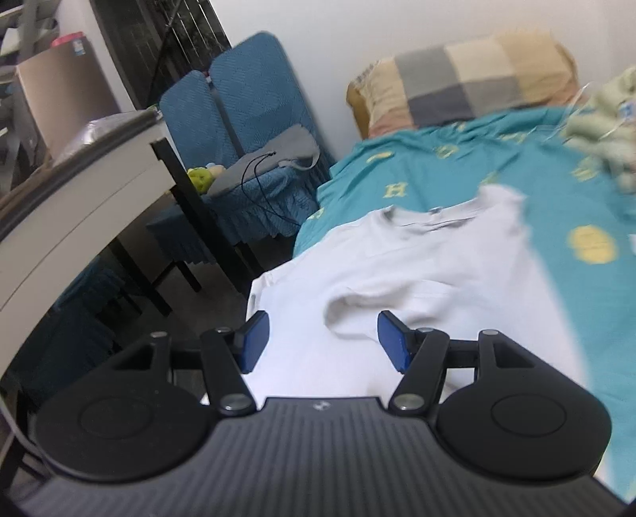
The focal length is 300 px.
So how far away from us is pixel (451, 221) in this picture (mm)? 377 mm
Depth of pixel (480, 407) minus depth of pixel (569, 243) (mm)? -215 mm
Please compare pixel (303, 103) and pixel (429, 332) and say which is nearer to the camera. pixel (429, 332)
